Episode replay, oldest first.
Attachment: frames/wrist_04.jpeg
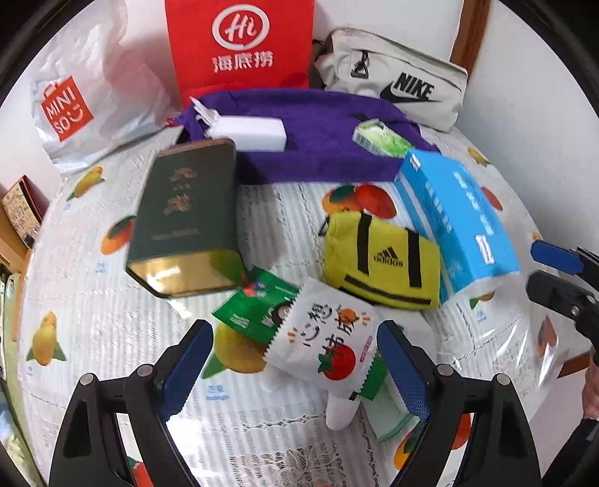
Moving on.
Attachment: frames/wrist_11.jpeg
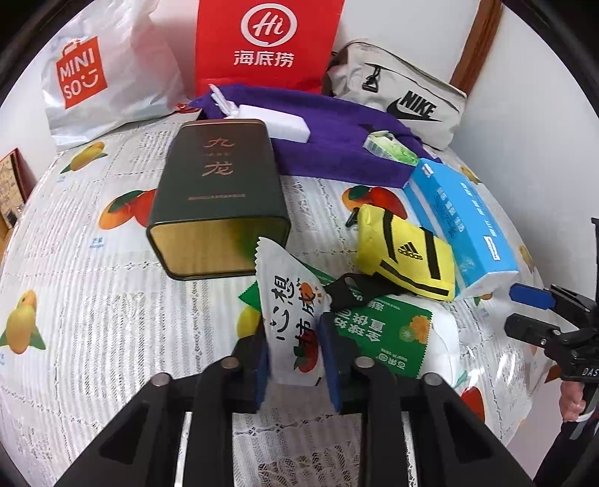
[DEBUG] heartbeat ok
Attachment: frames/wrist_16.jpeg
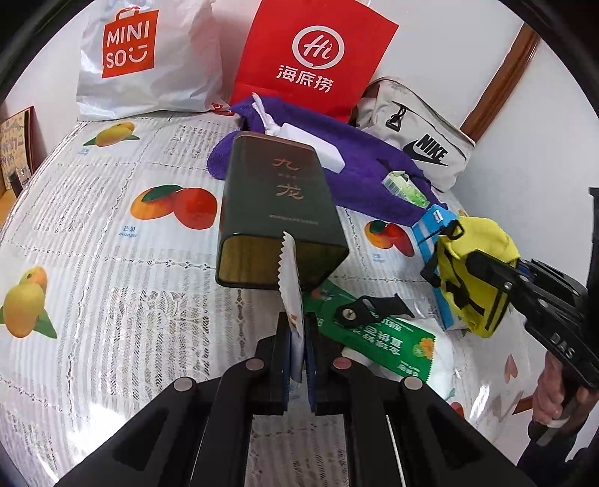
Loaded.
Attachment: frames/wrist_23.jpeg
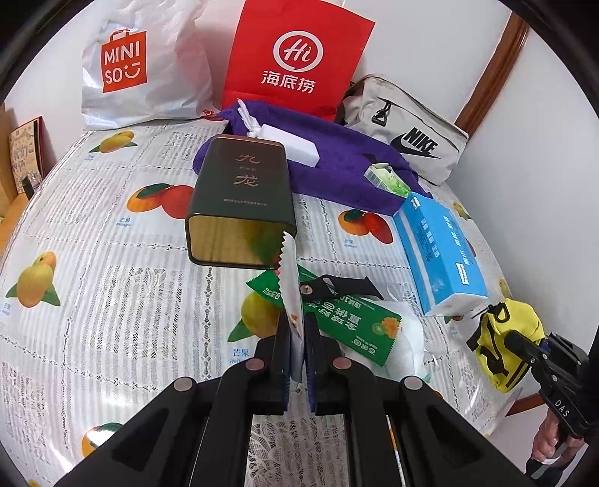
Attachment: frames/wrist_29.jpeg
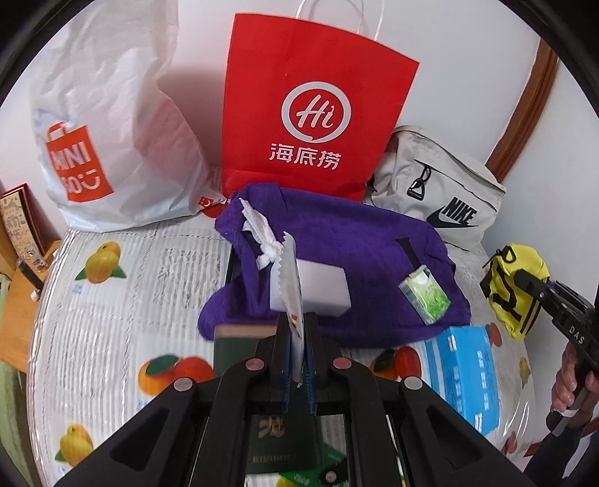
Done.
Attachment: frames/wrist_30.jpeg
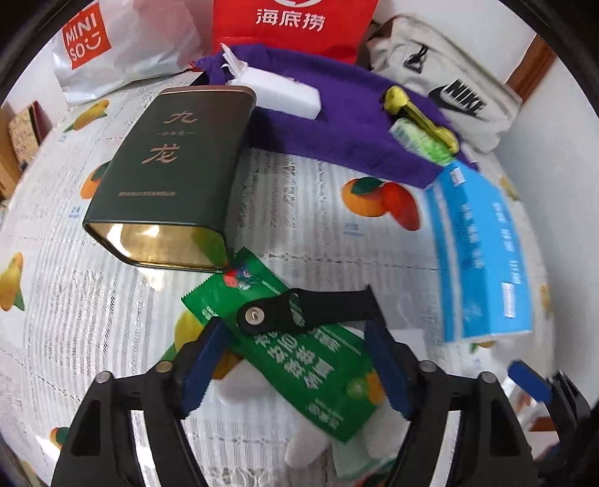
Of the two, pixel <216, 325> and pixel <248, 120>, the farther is pixel <248, 120>.
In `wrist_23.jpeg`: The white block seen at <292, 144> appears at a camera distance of 265 millimetres.
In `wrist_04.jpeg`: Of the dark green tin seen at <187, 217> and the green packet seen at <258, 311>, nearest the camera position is the dark green tin.
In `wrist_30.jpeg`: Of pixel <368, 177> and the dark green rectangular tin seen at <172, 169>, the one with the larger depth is pixel <368, 177>.
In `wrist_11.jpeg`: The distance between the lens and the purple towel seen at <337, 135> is 306 millimetres.
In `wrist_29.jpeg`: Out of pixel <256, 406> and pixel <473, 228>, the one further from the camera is pixel <473, 228>.
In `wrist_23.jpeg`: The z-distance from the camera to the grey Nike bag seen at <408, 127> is 396 millimetres.
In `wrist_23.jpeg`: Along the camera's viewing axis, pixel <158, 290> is 161 millimetres out.
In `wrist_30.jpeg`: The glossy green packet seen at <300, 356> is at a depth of 113 millimetres.
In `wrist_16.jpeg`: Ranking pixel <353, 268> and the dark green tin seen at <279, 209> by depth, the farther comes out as pixel <353, 268>.
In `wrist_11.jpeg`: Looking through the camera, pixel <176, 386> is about 66 millimetres away.
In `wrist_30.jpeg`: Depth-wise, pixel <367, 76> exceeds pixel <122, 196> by 173 millimetres.
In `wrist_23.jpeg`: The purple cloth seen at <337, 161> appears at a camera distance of 358 millimetres.
